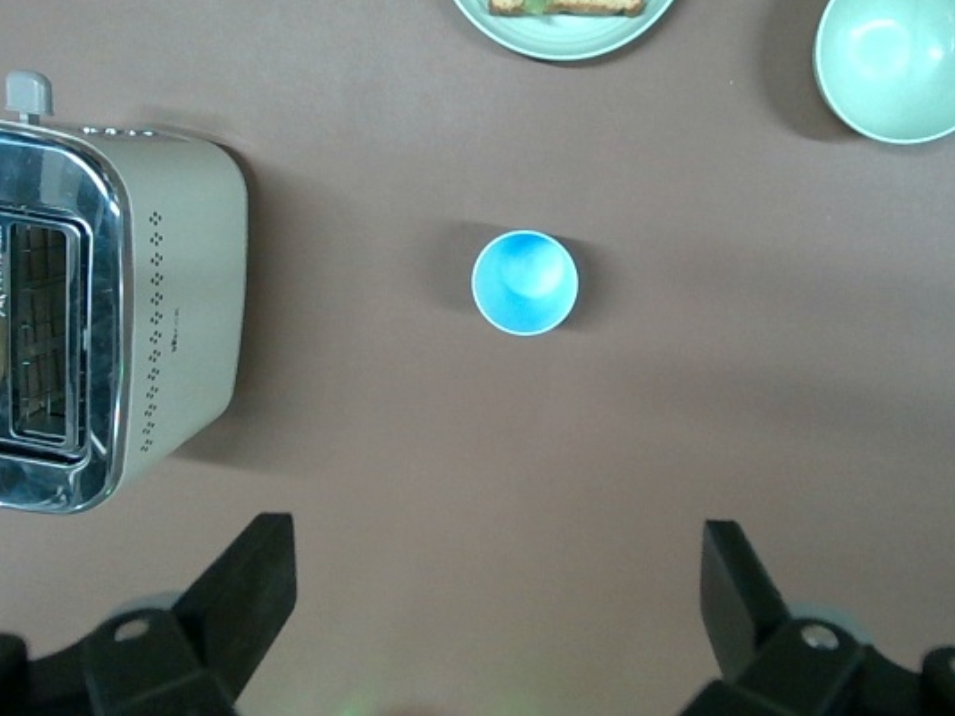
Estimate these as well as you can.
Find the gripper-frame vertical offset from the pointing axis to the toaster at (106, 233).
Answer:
7.7 cm up.
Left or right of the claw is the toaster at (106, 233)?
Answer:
Left.
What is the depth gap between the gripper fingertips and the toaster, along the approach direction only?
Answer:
25.3 cm.
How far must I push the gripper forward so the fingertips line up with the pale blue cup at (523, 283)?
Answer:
42.0 cm.
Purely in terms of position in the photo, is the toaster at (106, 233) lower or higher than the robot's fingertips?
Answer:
Higher.
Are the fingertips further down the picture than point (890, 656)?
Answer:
No.
